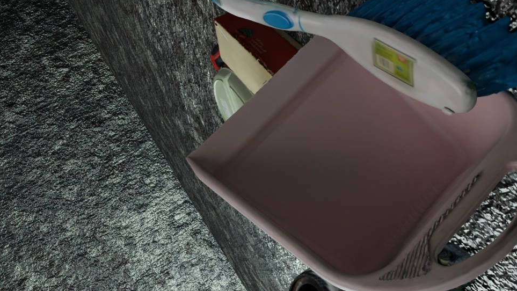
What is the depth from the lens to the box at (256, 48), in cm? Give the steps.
Edge pixels: (215, 17), (273, 75)
True size across the line of sight ≈ 11.4 cm
Apparent size = √((273 − 215)² + (75 − 17)²) = 82 px
Focal length ≈ 490 px
Distance = focal length × true size / apparent size = 490 × 11.4 / 82 = 68.1 cm
